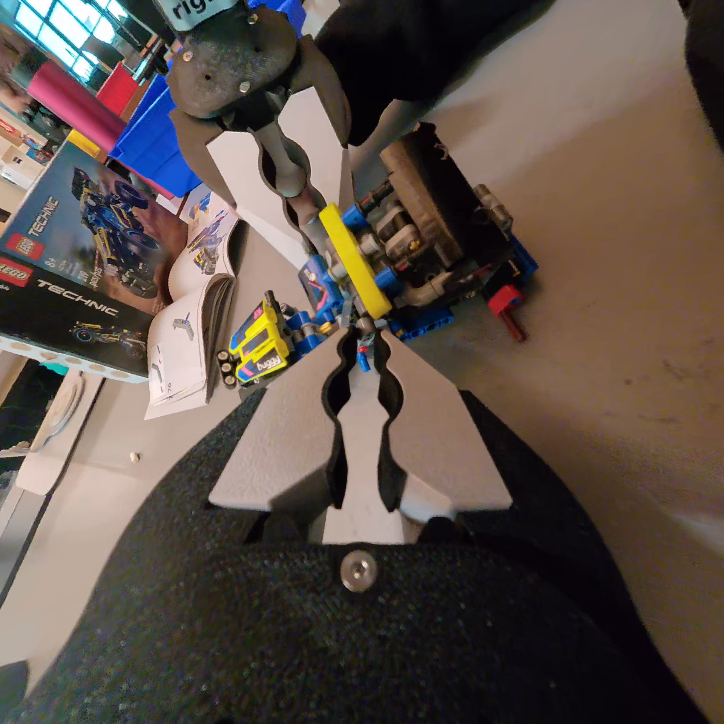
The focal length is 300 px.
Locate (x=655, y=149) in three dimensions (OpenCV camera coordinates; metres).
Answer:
(0.135, -0.098, 0.140)

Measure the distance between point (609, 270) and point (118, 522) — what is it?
38.7 centimetres

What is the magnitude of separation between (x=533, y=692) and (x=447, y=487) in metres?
0.03

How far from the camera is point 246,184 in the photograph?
157 mm

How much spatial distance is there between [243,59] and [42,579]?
468 millimetres

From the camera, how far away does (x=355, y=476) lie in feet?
0.52

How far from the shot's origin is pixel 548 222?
15.4cm

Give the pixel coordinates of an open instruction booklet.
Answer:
[188,352]

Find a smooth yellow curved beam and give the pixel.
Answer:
[353, 258]

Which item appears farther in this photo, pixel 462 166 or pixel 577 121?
pixel 462 166

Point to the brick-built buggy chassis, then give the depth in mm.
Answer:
[439, 243], 116 mm

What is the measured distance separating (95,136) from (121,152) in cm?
6.0

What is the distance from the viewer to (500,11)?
21.6 centimetres

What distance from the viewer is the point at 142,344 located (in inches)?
12.50

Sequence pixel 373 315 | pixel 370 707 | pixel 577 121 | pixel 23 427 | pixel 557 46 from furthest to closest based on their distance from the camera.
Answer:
1. pixel 23 427
2. pixel 557 46
3. pixel 577 121
4. pixel 373 315
5. pixel 370 707

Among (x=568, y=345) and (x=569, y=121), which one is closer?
(x=568, y=345)

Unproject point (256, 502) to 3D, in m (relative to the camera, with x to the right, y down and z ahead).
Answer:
(-0.022, 0.030, 0.064)

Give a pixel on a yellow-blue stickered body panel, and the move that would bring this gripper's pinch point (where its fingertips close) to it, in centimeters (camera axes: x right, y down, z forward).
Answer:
(260, 348), offset (-5.4, 0.7, 0.9)

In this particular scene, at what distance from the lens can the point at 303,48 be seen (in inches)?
6.37

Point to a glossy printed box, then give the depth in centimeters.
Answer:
[78, 250], 29.7 centimeters

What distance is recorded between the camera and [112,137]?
0.49m

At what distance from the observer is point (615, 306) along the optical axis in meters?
0.12
